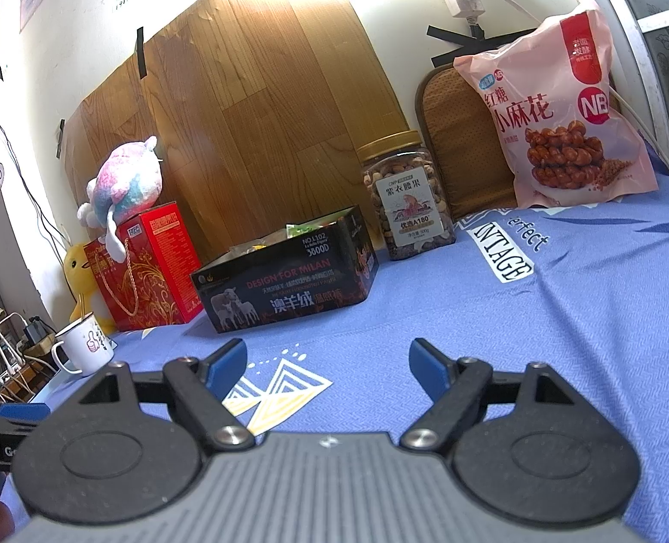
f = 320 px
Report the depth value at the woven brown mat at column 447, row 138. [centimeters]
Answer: Around 38.1 centimeters.
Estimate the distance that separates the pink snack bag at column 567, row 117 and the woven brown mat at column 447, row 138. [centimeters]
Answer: 17.2 centimeters or so.
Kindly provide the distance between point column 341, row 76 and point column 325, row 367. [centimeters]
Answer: 38.1 centimeters
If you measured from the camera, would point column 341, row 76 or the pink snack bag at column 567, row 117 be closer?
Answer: The pink snack bag at column 567, row 117, I think.
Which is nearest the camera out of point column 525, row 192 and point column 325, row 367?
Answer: The nearer one is point column 325, row 367.
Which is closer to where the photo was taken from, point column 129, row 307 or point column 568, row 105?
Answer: I'd say point column 568, row 105.
